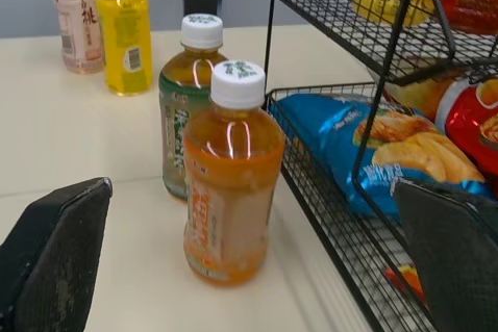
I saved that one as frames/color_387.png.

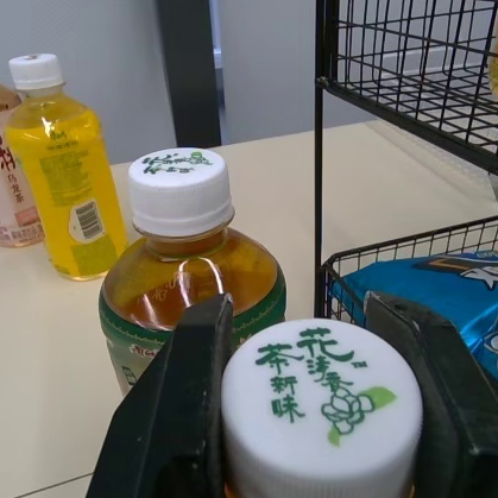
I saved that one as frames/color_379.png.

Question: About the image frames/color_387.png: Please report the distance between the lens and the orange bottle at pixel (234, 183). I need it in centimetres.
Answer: 22.9 centimeters

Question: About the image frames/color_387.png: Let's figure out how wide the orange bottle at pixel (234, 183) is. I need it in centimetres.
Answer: 5.5 centimeters

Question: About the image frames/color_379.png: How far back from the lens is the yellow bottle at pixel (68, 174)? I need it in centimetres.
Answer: 30.2 centimeters

